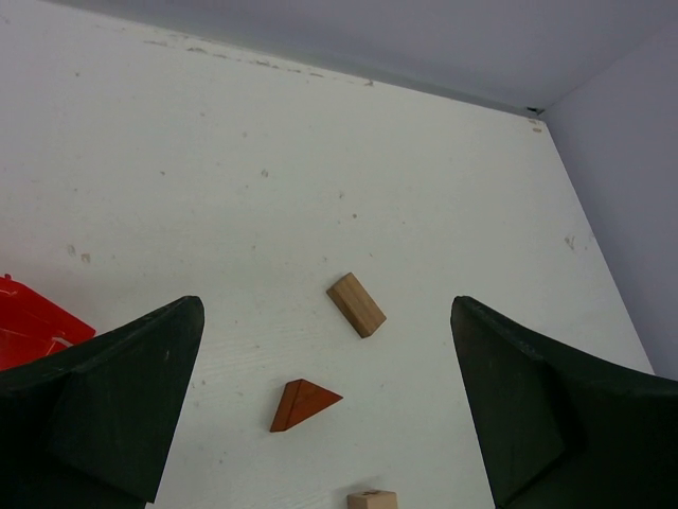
Out of the dark reddish-brown triangle and the tan oblong block at (356,304), which is closer to where the gripper's fingertips are?
Answer: the dark reddish-brown triangle
Would you say the red plastic bin at (33,329) sits to the left of the claw? (yes/no)
Answer: yes
Is the tan oblong block at (356,304) a place that the red plastic bin at (33,329) reaches by moving closer to the camera or farther from the camera?
Answer: farther
